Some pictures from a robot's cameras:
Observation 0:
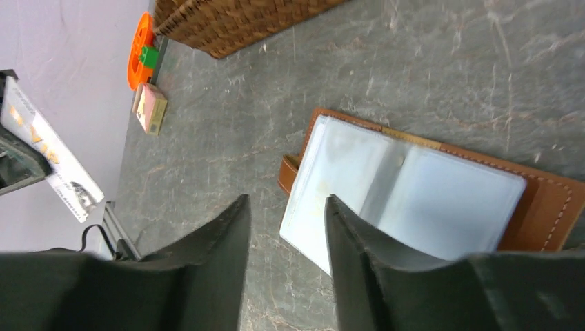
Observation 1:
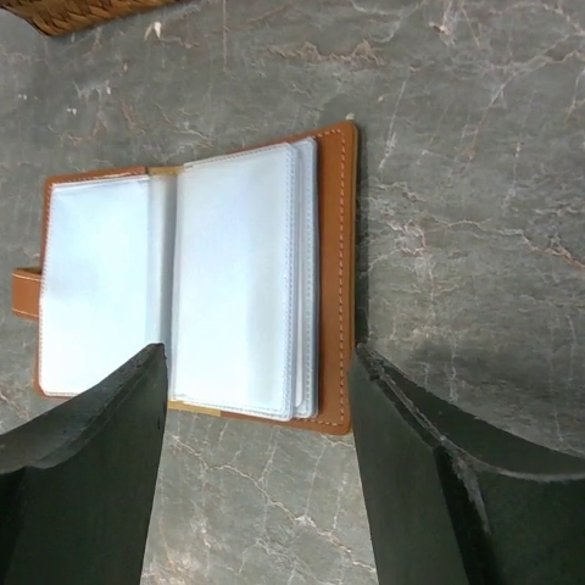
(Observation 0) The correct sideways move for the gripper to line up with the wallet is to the right.
